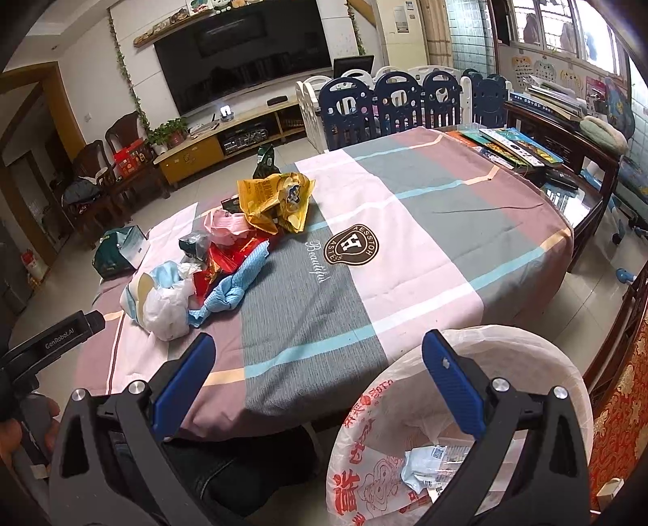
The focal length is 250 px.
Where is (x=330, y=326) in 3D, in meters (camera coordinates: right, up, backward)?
(0.008, -0.072, -0.276)

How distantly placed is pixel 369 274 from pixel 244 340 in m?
0.178

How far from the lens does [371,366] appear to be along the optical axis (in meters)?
0.236

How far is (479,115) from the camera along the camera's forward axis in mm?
1525

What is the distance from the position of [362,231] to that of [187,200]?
2.021 metres

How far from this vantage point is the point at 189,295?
31.8 centimetres

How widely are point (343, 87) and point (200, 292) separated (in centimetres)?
151.8

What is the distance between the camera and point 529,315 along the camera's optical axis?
315 mm

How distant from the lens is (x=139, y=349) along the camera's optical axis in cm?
29.8

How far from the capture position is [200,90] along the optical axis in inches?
73.52

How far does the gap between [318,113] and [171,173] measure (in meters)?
1.555

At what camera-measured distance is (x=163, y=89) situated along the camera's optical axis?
66.69 inches

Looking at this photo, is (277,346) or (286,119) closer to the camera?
(277,346)

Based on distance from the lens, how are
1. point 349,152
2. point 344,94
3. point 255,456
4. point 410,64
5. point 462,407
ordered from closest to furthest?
point 462,407 < point 255,456 < point 349,152 < point 344,94 < point 410,64

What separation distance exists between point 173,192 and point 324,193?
91.17 inches

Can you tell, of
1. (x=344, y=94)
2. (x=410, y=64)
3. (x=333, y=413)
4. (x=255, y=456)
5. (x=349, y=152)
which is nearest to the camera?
(x=333, y=413)

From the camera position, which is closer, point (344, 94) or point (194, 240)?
point (194, 240)

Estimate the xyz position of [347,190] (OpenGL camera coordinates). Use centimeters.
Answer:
(4.6, 14.0, -46.8)

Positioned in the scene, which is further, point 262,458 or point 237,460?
point 262,458

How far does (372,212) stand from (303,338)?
0.238 m

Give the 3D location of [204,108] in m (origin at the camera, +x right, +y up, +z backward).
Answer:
(-1.245, 1.612, -2.019)

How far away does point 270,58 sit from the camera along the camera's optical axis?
187.3 cm

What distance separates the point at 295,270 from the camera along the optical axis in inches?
13.82
